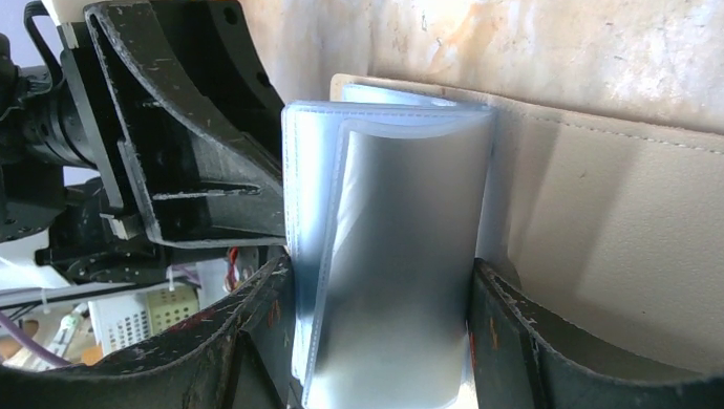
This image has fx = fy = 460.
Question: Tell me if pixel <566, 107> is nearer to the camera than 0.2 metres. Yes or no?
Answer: yes

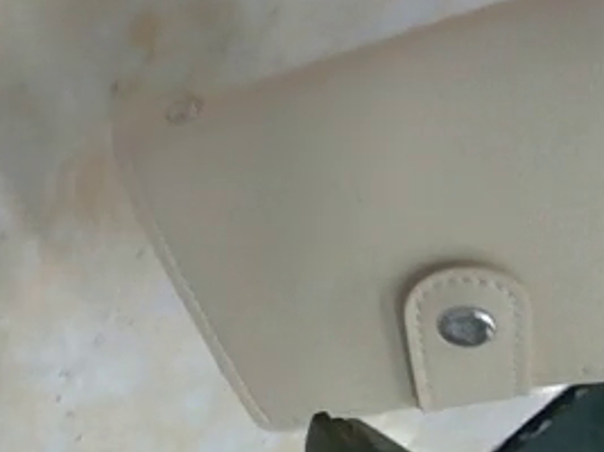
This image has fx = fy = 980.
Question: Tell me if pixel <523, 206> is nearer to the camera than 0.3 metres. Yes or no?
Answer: yes

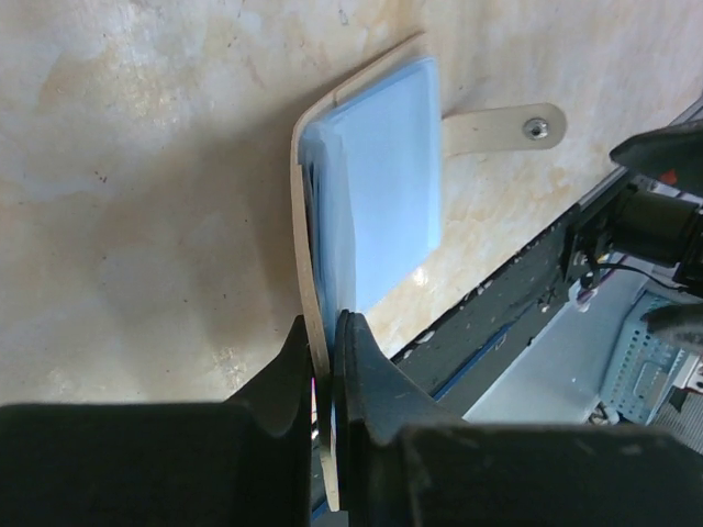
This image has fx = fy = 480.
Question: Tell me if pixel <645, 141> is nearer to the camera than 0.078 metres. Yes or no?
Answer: no

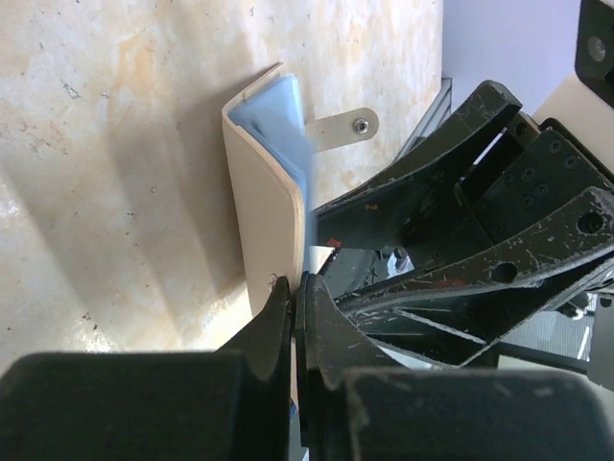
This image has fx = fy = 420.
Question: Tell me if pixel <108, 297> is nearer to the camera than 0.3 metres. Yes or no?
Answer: yes

